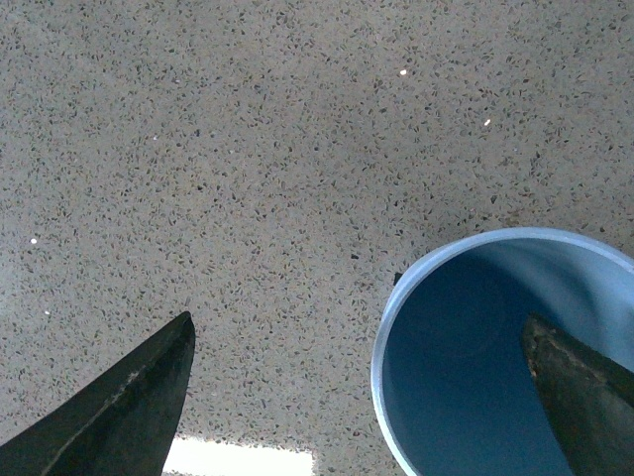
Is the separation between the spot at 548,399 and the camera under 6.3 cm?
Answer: No
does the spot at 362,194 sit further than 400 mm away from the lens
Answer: No
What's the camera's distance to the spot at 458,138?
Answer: 19.8 cm
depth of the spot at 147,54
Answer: 22.5 cm
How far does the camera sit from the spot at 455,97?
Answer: 19.9 cm
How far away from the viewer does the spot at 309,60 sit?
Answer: 21.1 cm
